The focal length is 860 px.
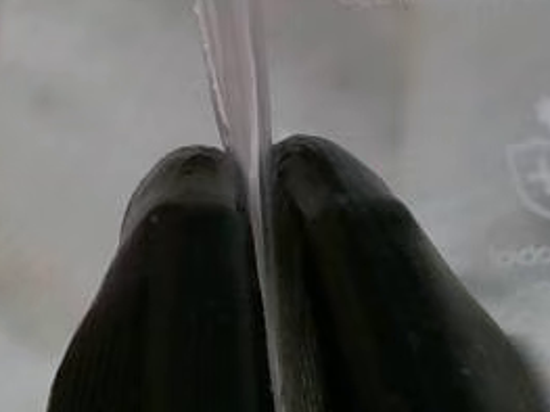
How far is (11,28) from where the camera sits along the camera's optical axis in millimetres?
666

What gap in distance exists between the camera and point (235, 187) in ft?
0.279

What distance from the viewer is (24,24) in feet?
2.178

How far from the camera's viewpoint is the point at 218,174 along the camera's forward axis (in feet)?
0.282

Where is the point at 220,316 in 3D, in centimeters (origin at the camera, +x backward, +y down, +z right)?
(-6.7, 0.8, -0.4)

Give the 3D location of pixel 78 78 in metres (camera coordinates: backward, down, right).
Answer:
(-0.656, -0.101, -0.155)

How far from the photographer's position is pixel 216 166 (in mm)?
88

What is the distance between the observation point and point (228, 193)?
8.2cm

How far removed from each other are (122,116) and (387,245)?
59.8cm

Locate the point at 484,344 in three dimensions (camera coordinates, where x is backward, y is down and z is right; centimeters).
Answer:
(-6.9, 1.0, 1.6)

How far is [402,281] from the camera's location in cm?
7.1

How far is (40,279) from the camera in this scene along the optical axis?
2.220ft

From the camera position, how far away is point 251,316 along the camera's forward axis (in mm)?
70
